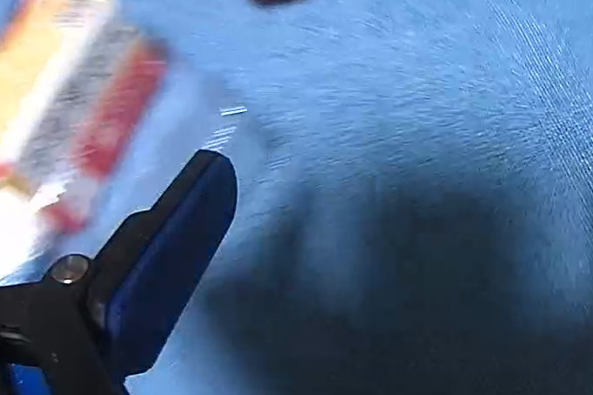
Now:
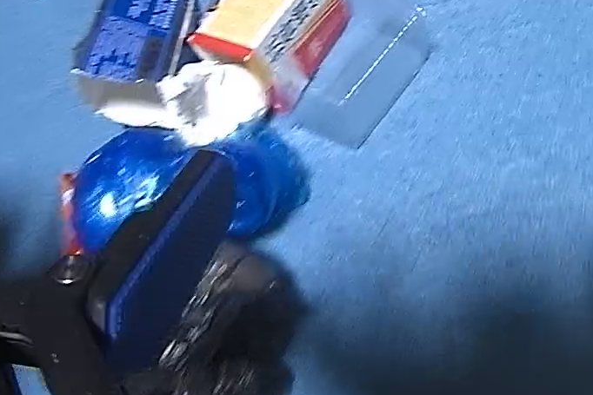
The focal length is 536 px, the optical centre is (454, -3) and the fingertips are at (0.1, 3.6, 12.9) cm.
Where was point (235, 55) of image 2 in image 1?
out of view
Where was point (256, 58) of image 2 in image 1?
[12, 173]
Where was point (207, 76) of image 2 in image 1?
out of view
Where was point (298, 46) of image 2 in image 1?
[82, 140]
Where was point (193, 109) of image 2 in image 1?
out of view
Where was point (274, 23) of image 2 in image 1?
[34, 117]
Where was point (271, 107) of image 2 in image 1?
[56, 225]
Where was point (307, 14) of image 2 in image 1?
[90, 92]
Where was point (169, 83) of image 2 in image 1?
out of view
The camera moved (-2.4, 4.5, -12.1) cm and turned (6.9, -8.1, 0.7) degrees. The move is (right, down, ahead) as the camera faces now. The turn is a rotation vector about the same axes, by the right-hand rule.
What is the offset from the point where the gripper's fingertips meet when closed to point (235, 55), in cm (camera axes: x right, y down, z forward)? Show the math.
In image 1: out of view, so can't triangulate
Depth by eye ≈ 25.4 cm
Right of the camera ≈ -11.1 cm
Down from the camera ≈ 3.0 cm
From the fingertips = (right, down, depth) - fingertips = (-11.1, 3.0, 25.4) - (0.1, 3.6, 12.9) = (-11.2, -0.6, 12.5) cm
Is that point where the fingertips would close? no
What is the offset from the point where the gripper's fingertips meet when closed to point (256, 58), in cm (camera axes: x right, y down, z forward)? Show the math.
In image 1: (12, 173)
Lens distortion: too large to triangulate
Depth by eye ≈ 25.5 cm
Right of the camera ≈ -9.9 cm
Down from the camera ≈ 3.1 cm
From the fingertips = (right, down, depth) - fingertips = (-9.9, 3.1, 25.5) - (0.1, 3.6, 12.9) = (-10.0, -0.5, 12.6) cm
Is that point where the fingertips would close? no
